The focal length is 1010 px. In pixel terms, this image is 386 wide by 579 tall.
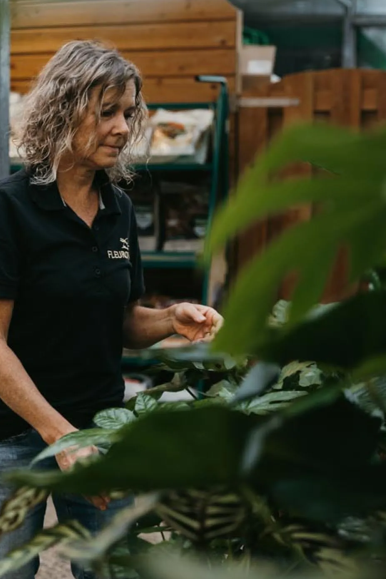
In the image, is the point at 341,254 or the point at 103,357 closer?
the point at 341,254

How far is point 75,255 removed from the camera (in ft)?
6.33

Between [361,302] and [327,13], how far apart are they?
9629mm

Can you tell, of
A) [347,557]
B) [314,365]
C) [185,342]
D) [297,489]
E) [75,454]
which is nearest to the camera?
[297,489]

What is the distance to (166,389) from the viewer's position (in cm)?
104

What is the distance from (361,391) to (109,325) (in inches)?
51.1

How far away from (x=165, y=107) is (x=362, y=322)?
458cm

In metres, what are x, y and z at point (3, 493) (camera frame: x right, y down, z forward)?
(-0.34, 0.37, 1.85)

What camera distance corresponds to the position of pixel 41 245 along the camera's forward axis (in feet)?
6.17

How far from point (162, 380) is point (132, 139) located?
1949 mm

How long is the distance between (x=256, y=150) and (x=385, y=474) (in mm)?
4731

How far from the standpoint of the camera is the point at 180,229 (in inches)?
194

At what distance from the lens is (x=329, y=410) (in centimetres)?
45

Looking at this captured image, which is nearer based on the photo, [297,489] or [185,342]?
[297,489]

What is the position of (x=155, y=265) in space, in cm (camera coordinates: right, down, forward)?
(-18, -11, 472)

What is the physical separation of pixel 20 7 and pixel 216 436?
0.19 m

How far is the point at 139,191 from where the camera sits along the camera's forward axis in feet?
16.6

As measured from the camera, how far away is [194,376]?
107 cm

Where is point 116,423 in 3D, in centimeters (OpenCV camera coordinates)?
(-7, 12, 91)

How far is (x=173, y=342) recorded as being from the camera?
15.0 ft

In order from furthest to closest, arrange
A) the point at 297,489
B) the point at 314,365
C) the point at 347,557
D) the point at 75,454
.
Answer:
the point at 75,454 > the point at 314,365 > the point at 347,557 > the point at 297,489

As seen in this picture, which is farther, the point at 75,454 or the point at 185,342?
the point at 185,342

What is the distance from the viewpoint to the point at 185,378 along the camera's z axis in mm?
1071
